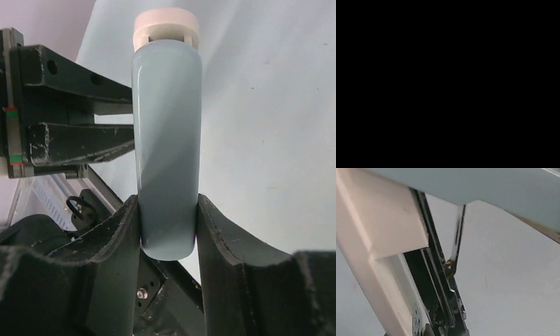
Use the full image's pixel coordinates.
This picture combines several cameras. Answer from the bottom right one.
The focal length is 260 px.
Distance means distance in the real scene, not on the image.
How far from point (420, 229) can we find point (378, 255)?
0.01 meters

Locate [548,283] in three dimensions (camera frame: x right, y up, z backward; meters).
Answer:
(0.086, -0.027, -0.238)

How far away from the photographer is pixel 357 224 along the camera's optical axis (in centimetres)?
6.0

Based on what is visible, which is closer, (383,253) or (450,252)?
(383,253)

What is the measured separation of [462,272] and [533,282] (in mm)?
62

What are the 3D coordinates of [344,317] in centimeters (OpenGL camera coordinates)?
(-9.2, -5.8, -22.5)

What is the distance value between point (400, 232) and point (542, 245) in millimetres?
199

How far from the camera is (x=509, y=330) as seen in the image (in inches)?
9.20

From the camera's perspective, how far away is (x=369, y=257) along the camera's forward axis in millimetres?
65

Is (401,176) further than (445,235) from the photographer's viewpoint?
No

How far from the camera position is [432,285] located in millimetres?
89

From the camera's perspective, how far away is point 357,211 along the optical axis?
0.06 meters

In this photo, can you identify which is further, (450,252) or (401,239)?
(450,252)

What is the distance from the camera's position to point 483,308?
0.23m

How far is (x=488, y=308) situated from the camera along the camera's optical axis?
0.767 feet

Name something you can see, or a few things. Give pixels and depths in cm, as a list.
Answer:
- metal channel (440,289): 9.1 cm

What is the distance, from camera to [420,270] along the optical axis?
3.35 inches
